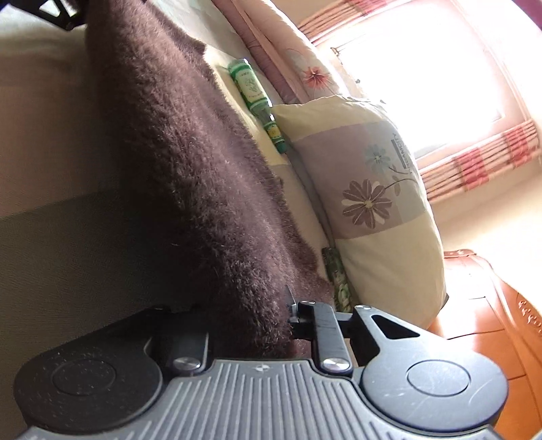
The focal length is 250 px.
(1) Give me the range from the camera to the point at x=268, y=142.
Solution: The camera is 48 centimetres from the point at x=268, y=142.
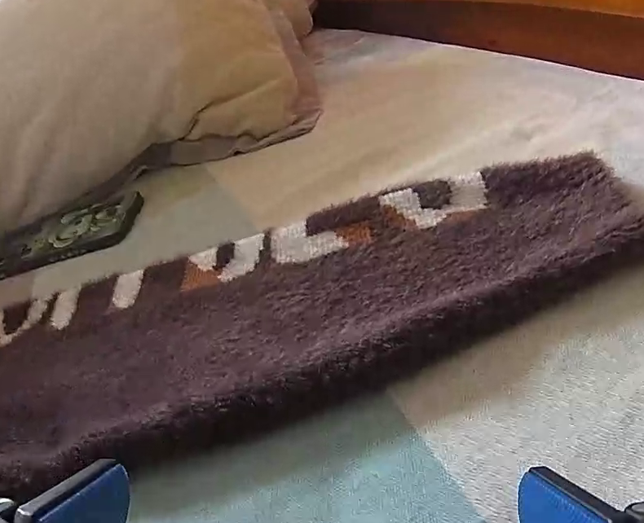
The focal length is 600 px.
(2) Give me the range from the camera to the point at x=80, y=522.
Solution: The camera is 10 centimetres from the point at x=80, y=522.
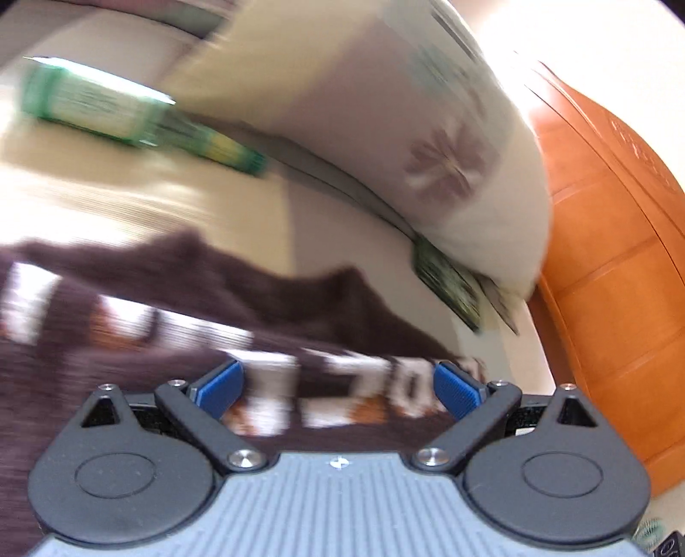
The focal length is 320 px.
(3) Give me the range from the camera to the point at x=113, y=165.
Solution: The camera is 17 centimetres from the point at x=113, y=165.
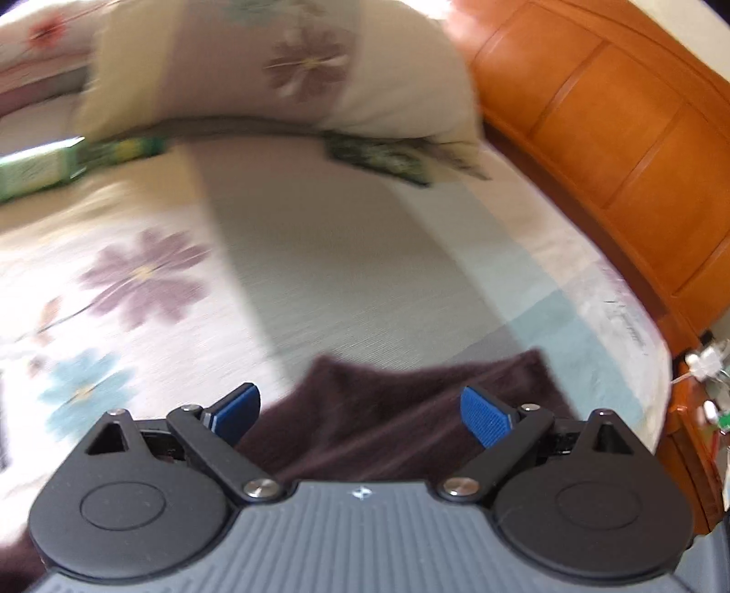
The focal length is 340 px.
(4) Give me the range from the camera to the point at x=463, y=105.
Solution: The camera is 49 centimetres from the point at x=463, y=105.
